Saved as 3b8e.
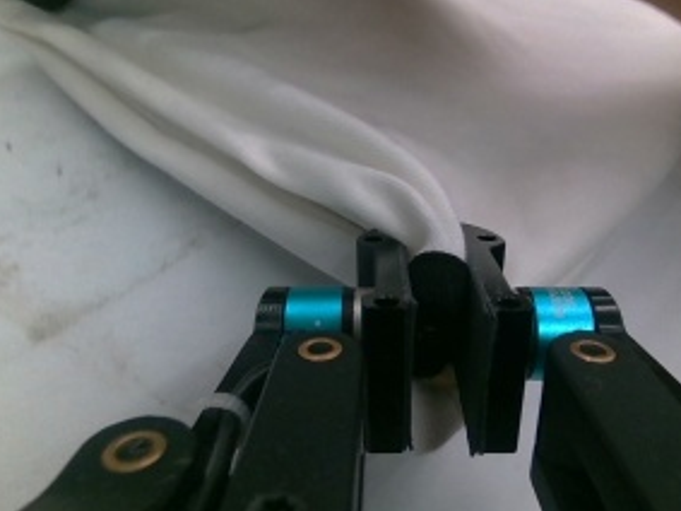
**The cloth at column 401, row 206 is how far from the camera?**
0.106 meters.

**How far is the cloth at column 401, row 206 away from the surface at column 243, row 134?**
0.040 meters.

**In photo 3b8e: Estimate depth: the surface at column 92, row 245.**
0.124 meters.

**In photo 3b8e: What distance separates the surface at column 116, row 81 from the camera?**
0.128 meters.

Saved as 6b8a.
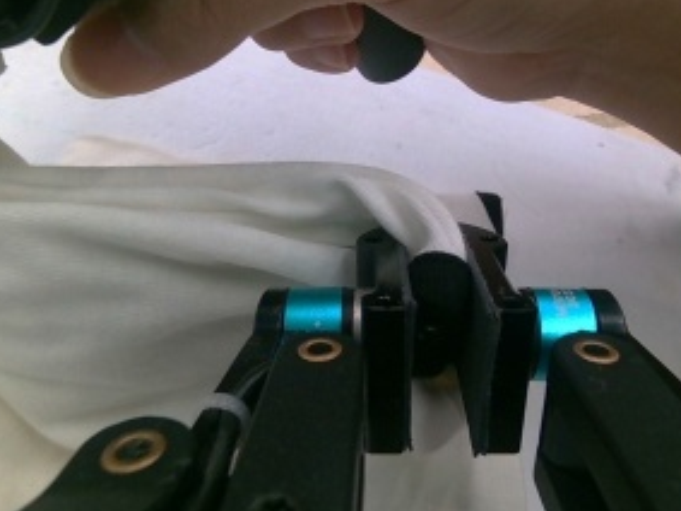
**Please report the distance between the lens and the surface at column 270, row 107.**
0.267 meters.

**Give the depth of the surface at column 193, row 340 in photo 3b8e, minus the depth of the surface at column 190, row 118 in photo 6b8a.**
-0.143 meters.

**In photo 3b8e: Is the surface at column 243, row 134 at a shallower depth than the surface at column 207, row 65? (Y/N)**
Y.

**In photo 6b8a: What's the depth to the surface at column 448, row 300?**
0.091 meters.

